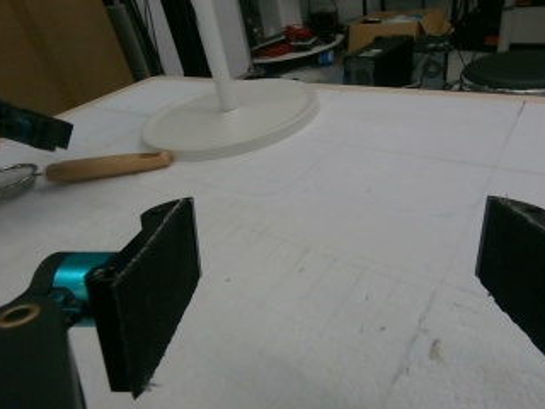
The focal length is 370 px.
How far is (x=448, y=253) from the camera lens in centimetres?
19.6

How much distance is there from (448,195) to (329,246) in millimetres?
90

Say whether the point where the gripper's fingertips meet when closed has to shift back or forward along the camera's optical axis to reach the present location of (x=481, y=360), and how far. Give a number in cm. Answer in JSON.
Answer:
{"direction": "forward", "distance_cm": 3.3}

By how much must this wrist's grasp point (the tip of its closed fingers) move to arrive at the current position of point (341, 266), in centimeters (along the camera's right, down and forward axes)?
(2.2, 2.7, 9.6)

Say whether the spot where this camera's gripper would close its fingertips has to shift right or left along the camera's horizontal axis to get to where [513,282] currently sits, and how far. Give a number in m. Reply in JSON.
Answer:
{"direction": "right", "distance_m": 0.042}

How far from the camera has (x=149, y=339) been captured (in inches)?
2.93

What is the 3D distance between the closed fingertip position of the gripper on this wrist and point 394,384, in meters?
0.08

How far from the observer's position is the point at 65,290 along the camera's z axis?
7.2 centimetres

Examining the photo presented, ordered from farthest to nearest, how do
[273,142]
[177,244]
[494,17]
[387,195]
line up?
[494,17] > [273,142] > [387,195] > [177,244]

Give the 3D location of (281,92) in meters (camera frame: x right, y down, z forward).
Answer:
(0.012, -0.136, 0.452)

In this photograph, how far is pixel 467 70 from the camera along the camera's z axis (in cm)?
103.6

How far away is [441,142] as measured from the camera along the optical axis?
29.7cm

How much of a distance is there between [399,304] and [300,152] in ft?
0.62

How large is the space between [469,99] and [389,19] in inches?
98.95

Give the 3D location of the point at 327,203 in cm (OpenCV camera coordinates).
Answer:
(4.0, -0.1, 26.1)

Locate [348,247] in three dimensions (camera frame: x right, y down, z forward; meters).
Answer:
(0.045, 0.026, 0.218)

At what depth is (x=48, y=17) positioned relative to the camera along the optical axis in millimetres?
1785

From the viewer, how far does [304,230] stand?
241 millimetres

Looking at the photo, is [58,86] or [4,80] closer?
[4,80]

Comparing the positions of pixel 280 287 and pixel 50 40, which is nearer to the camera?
pixel 280 287

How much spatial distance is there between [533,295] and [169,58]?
1.80 metres

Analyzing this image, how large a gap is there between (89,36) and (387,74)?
1.49 meters

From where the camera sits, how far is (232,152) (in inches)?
14.16

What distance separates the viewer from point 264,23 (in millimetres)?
3017

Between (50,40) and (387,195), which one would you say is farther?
(50,40)

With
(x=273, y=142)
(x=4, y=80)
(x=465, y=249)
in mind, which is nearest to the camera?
(x=465, y=249)

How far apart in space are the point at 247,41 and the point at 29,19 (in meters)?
1.52
